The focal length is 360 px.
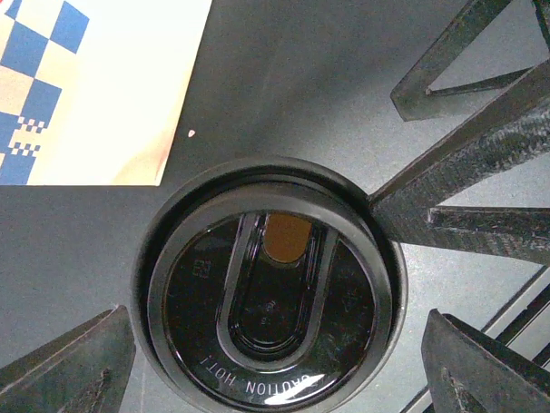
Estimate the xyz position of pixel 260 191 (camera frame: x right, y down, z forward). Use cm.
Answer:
(-0.4, -0.4, 9.8)

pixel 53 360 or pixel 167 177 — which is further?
pixel 167 177

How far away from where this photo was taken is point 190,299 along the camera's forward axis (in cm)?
10.4

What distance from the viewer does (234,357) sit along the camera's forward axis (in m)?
0.10

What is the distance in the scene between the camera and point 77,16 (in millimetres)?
106

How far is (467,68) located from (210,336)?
0.712 feet

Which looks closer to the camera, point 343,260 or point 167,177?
point 343,260

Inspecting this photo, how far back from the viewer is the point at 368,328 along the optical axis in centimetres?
10.4

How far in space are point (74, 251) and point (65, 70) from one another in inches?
5.68

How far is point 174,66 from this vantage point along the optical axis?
184mm

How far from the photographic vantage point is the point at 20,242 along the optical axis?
8.66 inches

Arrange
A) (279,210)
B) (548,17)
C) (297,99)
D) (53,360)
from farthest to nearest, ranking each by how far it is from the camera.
(297,99) → (548,17) → (279,210) → (53,360)

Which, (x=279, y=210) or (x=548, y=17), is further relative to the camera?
(x=548, y=17)

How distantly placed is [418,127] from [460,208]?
0.14 meters

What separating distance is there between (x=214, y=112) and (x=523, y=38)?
7.69 inches

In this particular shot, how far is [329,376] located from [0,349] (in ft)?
0.76

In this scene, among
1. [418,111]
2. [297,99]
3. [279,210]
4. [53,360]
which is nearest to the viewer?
[53,360]

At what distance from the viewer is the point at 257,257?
0.11m

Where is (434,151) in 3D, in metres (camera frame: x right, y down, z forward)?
(0.038, -0.013, 0.085)

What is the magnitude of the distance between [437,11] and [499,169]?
0.18 metres

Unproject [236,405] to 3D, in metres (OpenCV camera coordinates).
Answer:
(-0.011, 0.058, 0.103)

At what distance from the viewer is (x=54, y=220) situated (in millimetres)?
219

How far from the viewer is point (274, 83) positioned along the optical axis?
21.5cm
